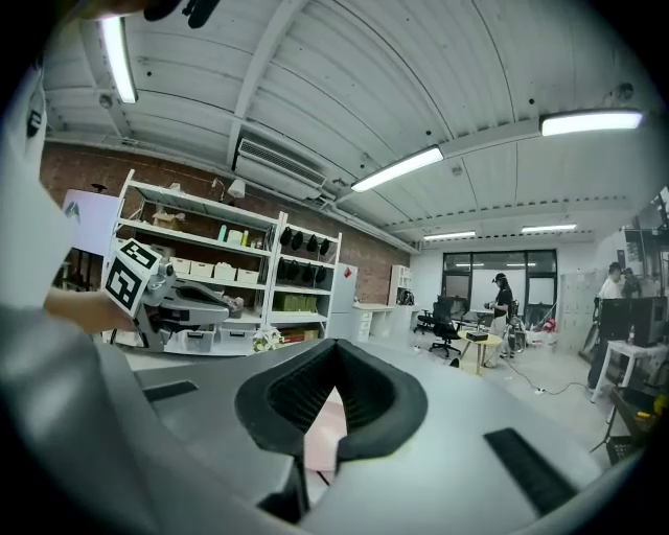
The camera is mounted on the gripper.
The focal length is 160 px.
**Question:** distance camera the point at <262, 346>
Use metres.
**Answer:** 0.58

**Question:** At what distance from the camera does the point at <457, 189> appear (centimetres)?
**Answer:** 216

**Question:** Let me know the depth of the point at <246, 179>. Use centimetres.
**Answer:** 222

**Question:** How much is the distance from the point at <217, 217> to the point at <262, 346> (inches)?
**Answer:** 92

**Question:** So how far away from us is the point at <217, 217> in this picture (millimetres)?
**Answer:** 2062

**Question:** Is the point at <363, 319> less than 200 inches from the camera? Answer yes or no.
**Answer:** Yes.

